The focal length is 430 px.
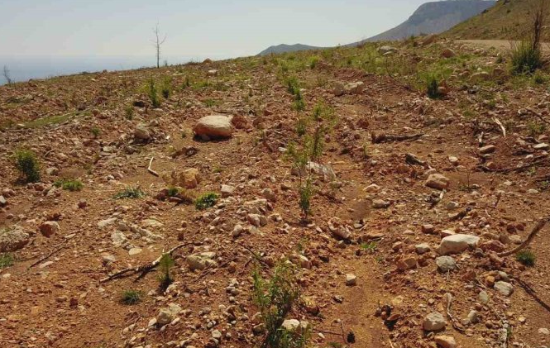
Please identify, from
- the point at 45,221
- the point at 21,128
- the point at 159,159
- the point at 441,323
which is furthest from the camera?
the point at 21,128

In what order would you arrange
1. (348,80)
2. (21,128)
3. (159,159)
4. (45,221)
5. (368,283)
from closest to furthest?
(368,283)
(45,221)
(159,159)
(21,128)
(348,80)

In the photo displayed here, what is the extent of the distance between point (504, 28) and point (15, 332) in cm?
3436

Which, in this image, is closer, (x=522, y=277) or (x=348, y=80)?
(x=522, y=277)

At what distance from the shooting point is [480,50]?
15.0 m

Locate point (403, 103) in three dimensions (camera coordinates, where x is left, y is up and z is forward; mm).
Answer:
(-3321, 1821, 10946)

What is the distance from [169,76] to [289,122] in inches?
352

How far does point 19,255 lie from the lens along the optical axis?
5733 mm

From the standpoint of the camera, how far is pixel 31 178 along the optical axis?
783 cm

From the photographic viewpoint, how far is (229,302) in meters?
4.56

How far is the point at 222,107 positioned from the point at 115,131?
297cm

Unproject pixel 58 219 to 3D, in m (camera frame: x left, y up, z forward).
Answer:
(3.18, -0.67, 6.44)

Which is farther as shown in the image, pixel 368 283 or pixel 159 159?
pixel 159 159

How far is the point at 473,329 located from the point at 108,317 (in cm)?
373

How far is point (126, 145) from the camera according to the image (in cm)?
941

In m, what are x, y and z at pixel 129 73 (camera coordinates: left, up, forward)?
(7.18, 4.99, 21.34)

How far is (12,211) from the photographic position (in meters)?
6.97

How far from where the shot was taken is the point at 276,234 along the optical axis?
19.0 ft

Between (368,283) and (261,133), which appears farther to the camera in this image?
(261,133)

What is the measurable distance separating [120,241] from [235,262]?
1792 millimetres

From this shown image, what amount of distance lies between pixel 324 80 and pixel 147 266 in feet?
33.8

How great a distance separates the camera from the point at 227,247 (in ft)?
17.6

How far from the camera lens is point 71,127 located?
9.99 meters
